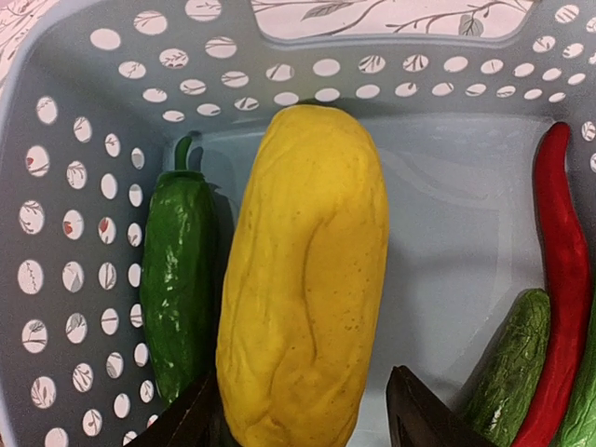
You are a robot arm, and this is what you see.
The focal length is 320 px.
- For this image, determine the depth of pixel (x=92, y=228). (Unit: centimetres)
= 8.4
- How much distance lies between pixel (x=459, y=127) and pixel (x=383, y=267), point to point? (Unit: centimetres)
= 8.0
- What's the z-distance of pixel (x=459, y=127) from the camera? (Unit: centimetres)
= 12.0
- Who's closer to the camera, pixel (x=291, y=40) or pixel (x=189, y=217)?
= pixel (x=291, y=40)
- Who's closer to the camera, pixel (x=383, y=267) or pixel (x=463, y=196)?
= pixel (x=383, y=267)
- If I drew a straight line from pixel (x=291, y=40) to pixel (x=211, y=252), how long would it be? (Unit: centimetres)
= 7.3
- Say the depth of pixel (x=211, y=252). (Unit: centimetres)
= 10.7
